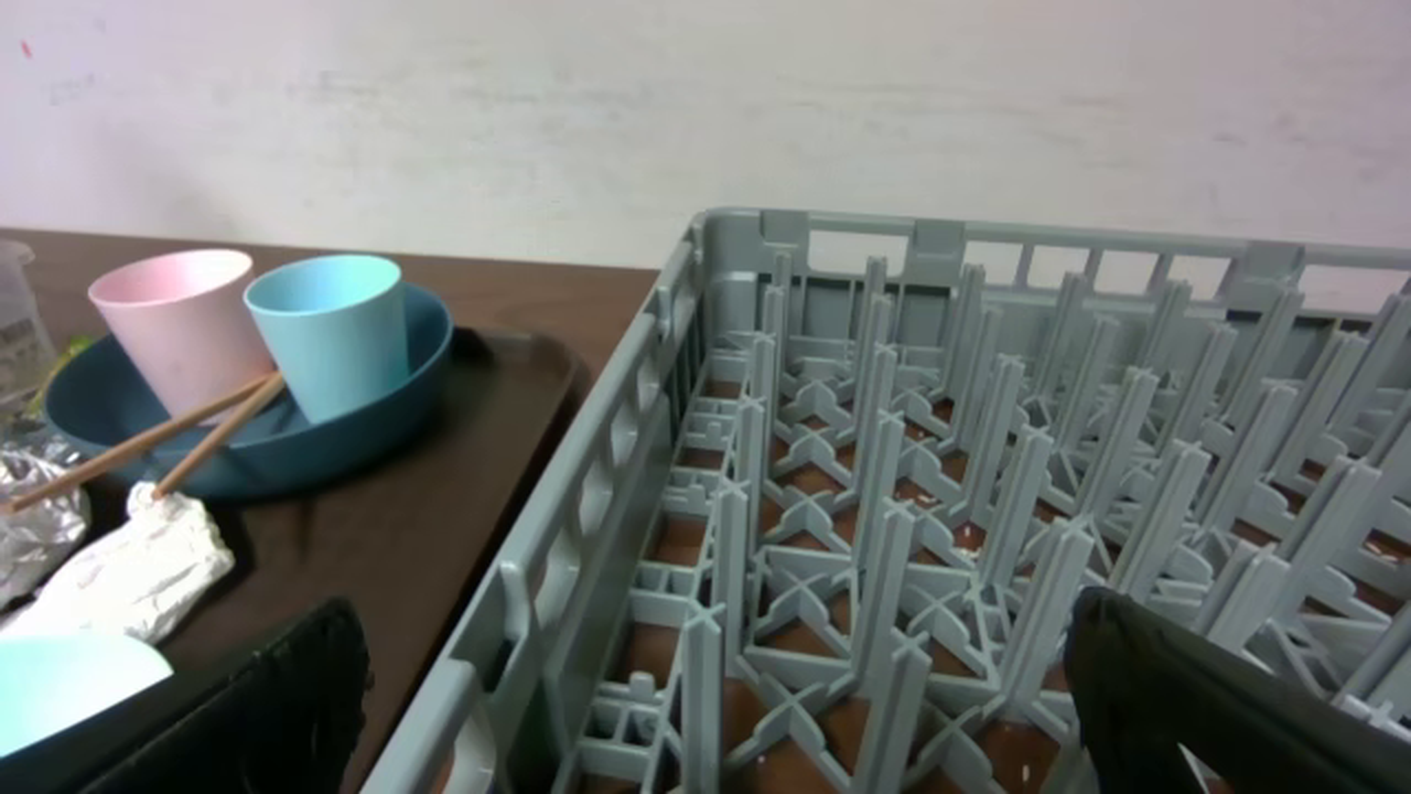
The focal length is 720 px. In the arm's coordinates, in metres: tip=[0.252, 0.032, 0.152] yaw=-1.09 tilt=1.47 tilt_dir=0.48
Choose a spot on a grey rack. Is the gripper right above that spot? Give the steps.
Grey rack: at (801, 519)
Spot straight below the gripper: below the image
Offset right in the image: about 0.045 m
Offset up in the image: about 0.194 m
Image right, in the arm's axes = (cos(yaw), sin(yaw)) = (cos(-1.09), sin(-1.09)) = (0.462, -0.887)
Image up, in the arm's axes = (-sin(yaw), cos(yaw)) = (0.887, 0.462)
Move = offset right * image right + offset up * image up = 0.045 * (0.462, -0.887) + 0.194 * (0.887, 0.462) = (0.193, 0.050) m
New position = tip + move = (0.252, 0.032) + (0.193, 0.050) = (0.445, 0.082) m
Distance to move = sqrt(0.193^2 + 0.050^2) = 0.199 m
Lined up (within 0.02 m)? 0.199 >= 0.02, so no
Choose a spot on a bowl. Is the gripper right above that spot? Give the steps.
Bowl: at (287, 453)
Spot straight below the gripper: below the image
Offset right in the image: about -0.198 m
Offset up in the image: about 0.211 m
Image right, in the arm's axes = (cos(yaw), sin(yaw)) = (cos(-1.09), sin(-1.09)) = (0.462, -0.887)
Image up, in the arm's axes = (-sin(yaw), cos(yaw)) = (0.887, 0.462)
Move = offset right * image right + offset up * image up = -0.198 * (0.462, -0.887) + 0.211 * (0.887, 0.462) = (0.096, 0.273) m
New position = tip + move = (0.252, 0.032) + (0.096, 0.273) = (0.348, 0.305) m
Distance to move = sqrt(0.096^2 + 0.273^2) = 0.289 m
Lined up (within 0.02 m)? 0.289 >= 0.02, so no
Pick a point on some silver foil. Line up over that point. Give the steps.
Silver foil: at (40, 532)
Spot straight below the gripper: below the image
Offset right in the image: about -0.298 m
Offset up in the image: about 0.178 m
Image right, in the arm's axes = (cos(yaw), sin(yaw)) = (cos(-1.09), sin(-1.09)) = (0.462, -0.887)
Image up, in the arm's axes = (-sin(yaw), cos(yaw)) = (0.887, 0.462)
Move = offset right * image right + offset up * image up = -0.298 * (0.462, -0.887) + 0.178 * (0.887, 0.462) = (0.020, 0.347) m
New position = tip + move = (0.252, 0.032) + (0.020, 0.347) = (0.272, 0.379) m
Distance to move = sqrt(0.020^2 + 0.347^2) = 0.348 m
Lined up already (within 0.02 m)? 0.348 >= 0.02, so no
